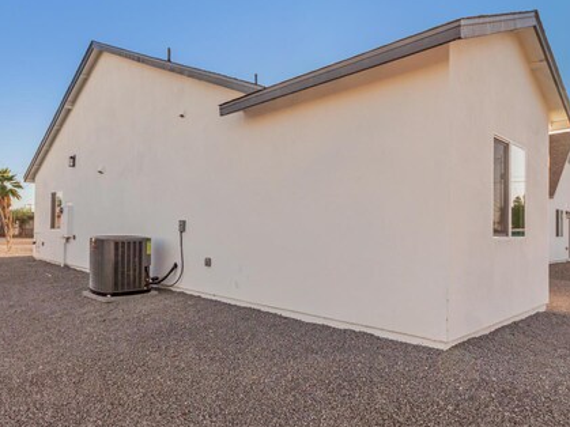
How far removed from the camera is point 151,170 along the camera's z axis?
26.7 feet

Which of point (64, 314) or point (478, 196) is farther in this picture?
point (64, 314)

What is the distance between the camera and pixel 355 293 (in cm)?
460

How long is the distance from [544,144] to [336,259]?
4.53 metres

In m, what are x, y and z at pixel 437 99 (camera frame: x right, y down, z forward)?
(1.59, -1.18, 4.03)

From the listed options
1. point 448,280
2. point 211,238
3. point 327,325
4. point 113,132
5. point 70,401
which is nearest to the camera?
point 70,401

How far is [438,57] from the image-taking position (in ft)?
13.3

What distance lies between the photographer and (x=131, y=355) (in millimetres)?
3896

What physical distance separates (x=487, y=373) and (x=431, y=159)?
6.98ft

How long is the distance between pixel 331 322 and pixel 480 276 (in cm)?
188

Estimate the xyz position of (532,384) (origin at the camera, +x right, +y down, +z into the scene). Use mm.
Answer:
(2121, 1464, 3190)

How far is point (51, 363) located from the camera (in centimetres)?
364

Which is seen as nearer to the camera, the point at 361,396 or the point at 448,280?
the point at 361,396

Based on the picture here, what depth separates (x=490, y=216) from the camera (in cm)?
471

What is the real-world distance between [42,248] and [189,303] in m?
10.1

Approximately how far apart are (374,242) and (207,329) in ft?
7.61

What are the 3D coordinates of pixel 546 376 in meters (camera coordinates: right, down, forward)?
(2.38, 1.48, 3.39)

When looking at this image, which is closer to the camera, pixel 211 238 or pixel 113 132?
pixel 211 238

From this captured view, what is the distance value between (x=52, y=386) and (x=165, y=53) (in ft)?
24.7

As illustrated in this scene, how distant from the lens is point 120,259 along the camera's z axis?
6697mm

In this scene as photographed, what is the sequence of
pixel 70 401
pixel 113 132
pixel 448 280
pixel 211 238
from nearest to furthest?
pixel 70 401 < pixel 448 280 < pixel 211 238 < pixel 113 132

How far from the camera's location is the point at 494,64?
195 inches

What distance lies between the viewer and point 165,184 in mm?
7739
